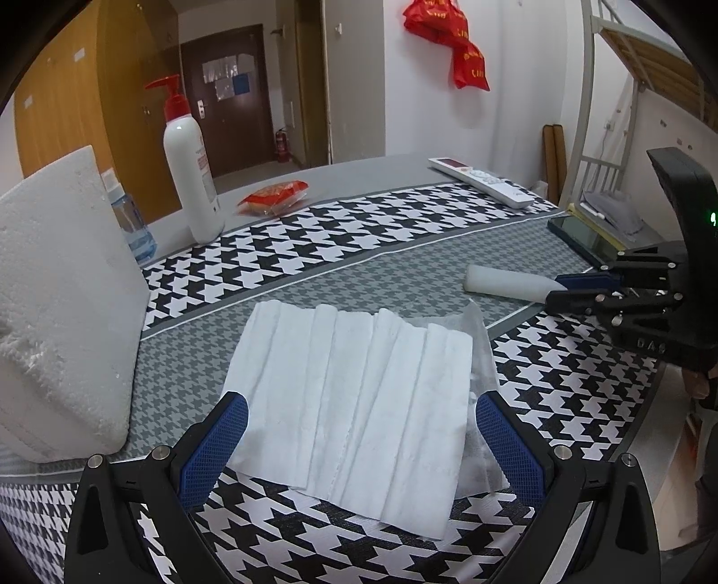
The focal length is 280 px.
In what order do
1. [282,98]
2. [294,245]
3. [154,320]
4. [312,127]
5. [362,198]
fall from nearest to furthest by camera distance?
[154,320] → [294,245] → [362,198] → [312,127] → [282,98]

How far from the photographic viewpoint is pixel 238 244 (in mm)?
260

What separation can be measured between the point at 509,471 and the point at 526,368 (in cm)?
9.5

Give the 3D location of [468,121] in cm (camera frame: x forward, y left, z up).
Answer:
(118.2, -59.7, 106.3)

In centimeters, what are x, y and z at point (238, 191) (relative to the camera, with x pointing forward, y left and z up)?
(37.7, 19.5, 19.1)

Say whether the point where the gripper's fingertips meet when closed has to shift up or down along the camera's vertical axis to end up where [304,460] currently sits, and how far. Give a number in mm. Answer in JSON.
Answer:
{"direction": "down", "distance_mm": 36}

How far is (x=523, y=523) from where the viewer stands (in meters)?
0.087

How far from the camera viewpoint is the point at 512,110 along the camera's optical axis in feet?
3.918

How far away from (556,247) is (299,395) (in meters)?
0.297

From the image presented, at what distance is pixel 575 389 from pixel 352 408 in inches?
5.65

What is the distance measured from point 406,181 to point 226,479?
0.395m

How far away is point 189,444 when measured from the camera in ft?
0.226

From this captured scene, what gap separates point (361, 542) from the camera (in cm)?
9.1

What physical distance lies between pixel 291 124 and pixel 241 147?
825 millimetres

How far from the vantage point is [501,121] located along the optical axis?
124.2 cm

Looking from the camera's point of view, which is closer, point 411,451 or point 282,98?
point 411,451

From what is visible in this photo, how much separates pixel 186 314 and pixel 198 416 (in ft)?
0.311

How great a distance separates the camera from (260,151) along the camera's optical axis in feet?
9.868

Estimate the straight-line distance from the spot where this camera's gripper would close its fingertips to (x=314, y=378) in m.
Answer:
0.033

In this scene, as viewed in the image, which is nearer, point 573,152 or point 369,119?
point 573,152

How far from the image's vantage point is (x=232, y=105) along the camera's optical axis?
2.417m

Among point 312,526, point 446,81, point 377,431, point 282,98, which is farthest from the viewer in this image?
point 282,98

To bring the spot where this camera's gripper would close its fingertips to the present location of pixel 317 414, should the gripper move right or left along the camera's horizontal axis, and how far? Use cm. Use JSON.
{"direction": "left", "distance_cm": 2.2}

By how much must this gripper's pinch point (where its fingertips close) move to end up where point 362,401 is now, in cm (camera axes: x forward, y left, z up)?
(0.7, -0.1, -1.1)

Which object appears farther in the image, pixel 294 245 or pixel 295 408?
pixel 294 245

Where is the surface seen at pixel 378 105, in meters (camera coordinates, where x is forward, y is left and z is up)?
(1.050, -0.082, 0.987)

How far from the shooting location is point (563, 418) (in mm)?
123
